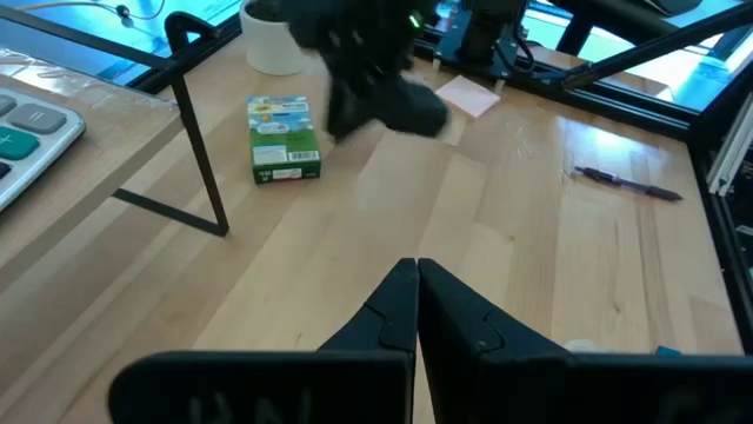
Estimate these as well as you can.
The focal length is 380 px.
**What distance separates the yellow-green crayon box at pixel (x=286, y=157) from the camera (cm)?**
Around 41 centimetres

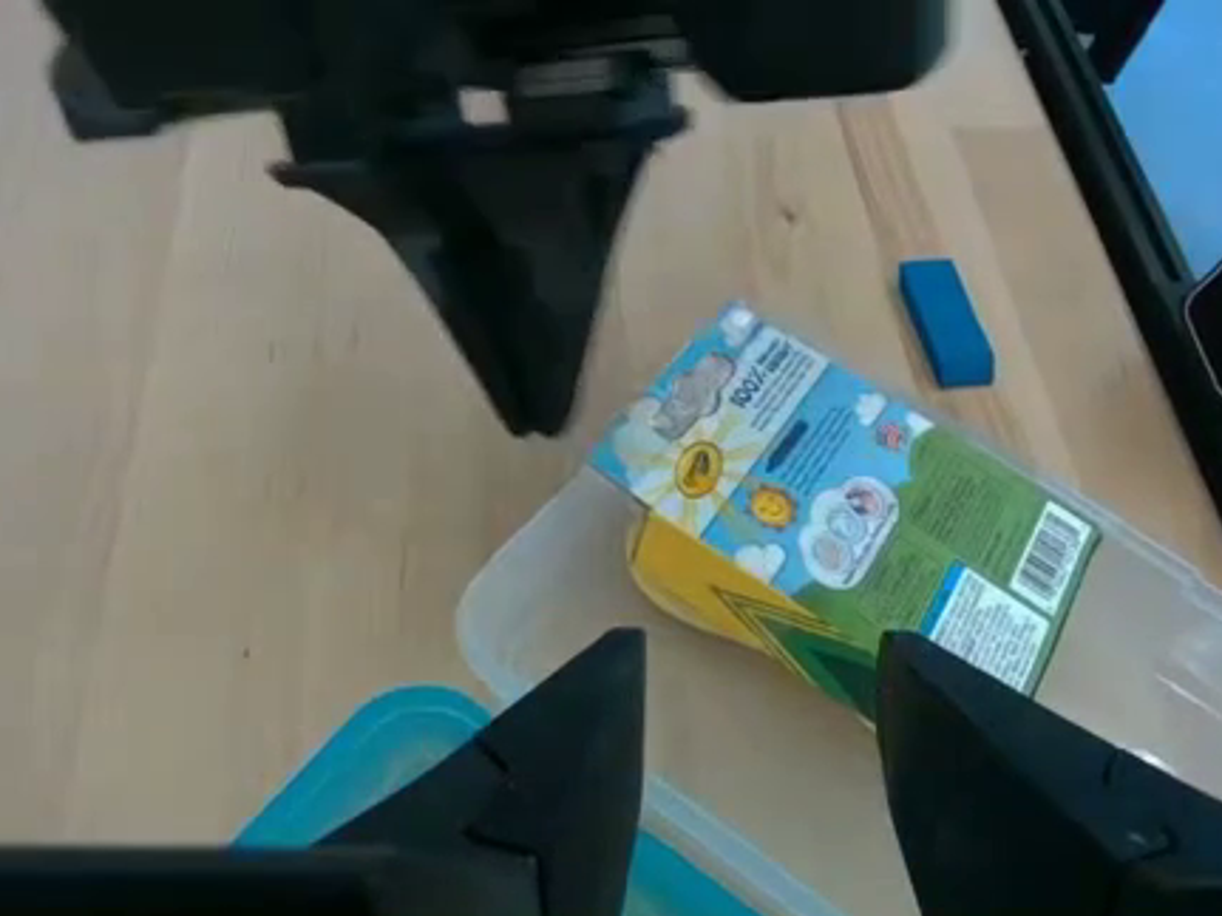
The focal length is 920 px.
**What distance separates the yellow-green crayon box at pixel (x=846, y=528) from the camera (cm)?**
Around 22 centimetres

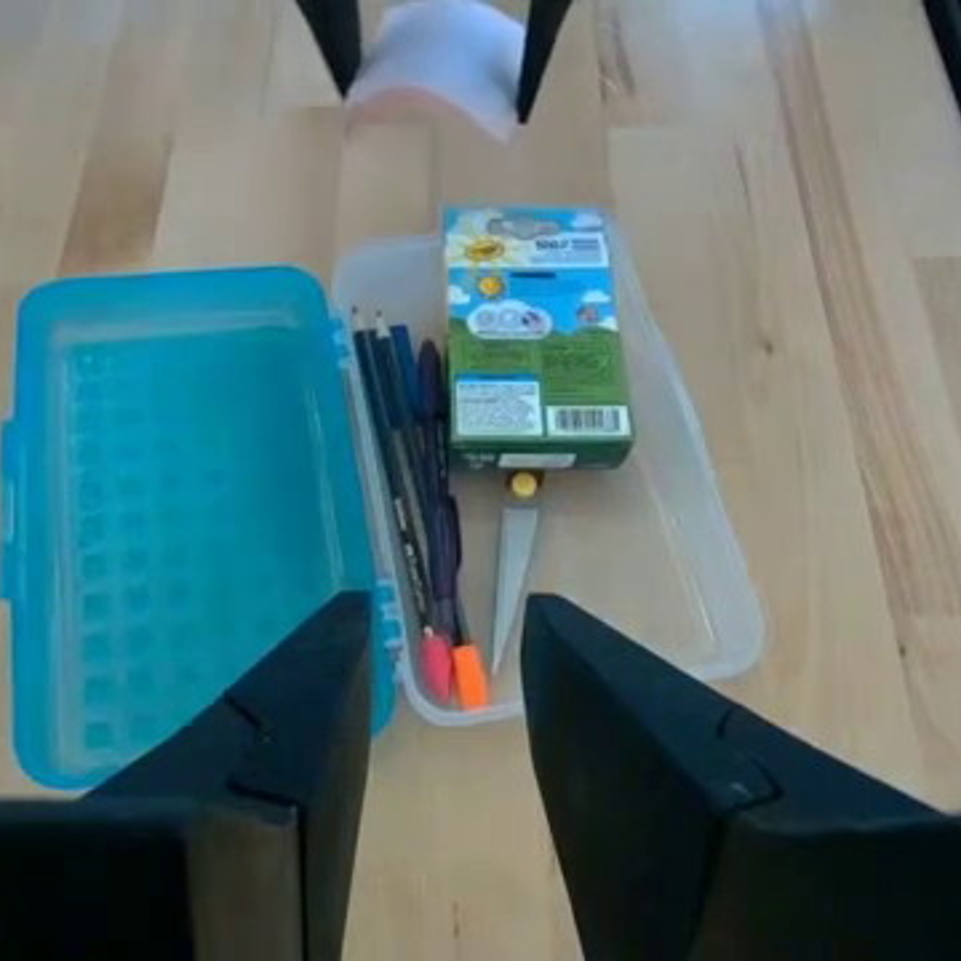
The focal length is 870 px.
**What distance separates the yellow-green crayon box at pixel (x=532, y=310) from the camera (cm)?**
Around 36 centimetres

